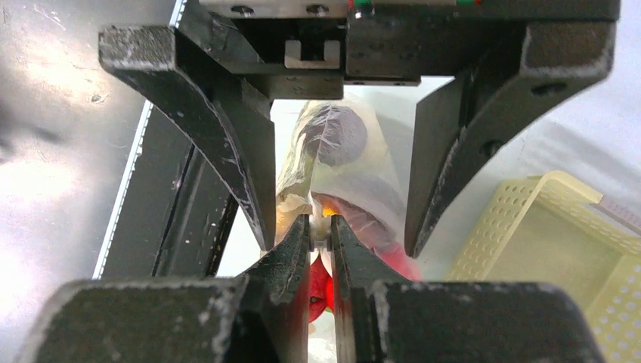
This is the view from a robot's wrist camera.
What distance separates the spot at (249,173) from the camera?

~13.1 centimetres

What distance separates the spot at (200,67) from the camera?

~9.2 centimetres

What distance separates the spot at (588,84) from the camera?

~7.4 centimetres

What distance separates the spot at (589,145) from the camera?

~40.3 centimetres

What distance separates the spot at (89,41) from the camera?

~37.9 centimetres

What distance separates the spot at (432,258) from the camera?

~40.8 centimetres

